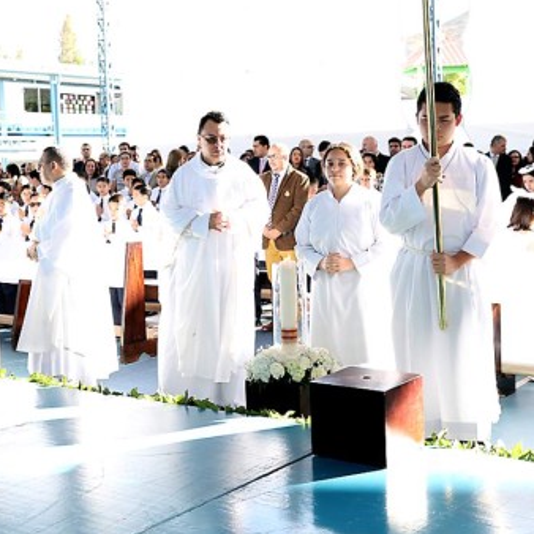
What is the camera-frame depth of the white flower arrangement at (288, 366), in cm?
364.5
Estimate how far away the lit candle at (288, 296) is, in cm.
378.9
